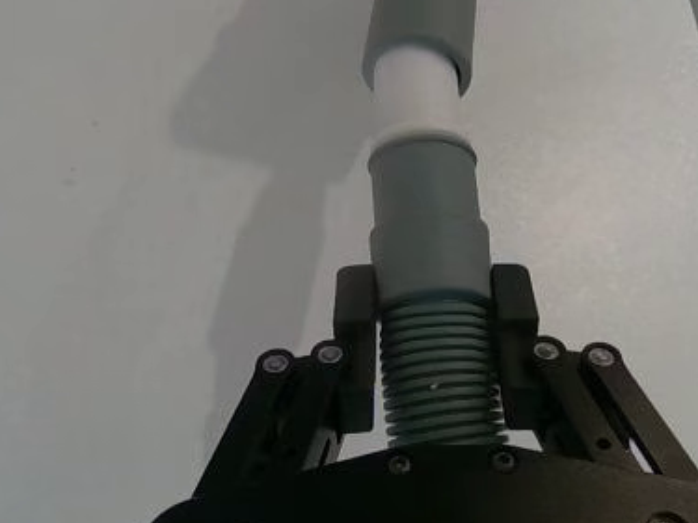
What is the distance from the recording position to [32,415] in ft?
0.803

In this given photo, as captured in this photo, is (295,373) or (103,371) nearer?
(295,373)

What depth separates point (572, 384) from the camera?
14.4 cm

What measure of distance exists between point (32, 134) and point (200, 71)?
0.067 meters

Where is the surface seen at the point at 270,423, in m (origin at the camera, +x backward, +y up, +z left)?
(-0.145, -0.031, 0.015)

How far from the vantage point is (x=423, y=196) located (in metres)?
0.166

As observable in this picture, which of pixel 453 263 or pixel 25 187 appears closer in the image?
pixel 453 263

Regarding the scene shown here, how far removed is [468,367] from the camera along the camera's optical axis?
15.5 centimetres

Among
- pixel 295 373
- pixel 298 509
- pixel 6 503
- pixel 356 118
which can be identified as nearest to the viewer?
pixel 298 509

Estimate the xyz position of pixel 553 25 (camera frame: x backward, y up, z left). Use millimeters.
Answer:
(-315, 106, -91)

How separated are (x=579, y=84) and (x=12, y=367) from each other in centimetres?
24.2

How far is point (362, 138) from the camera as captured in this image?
0.289 m

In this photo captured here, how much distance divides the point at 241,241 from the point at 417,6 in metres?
0.114

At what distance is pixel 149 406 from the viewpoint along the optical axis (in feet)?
0.812

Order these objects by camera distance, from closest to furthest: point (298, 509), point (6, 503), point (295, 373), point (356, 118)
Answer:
point (298, 509) < point (295, 373) < point (6, 503) < point (356, 118)

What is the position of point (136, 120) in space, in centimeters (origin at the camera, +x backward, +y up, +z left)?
(-28.7, 5.5, 8.1)

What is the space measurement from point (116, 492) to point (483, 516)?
16.0 centimetres

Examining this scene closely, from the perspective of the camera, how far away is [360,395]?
0.157 meters

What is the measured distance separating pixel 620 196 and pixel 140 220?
0.609ft

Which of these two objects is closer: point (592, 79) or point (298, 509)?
point (298, 509)

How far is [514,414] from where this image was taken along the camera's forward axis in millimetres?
153

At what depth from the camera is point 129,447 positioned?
0.243m
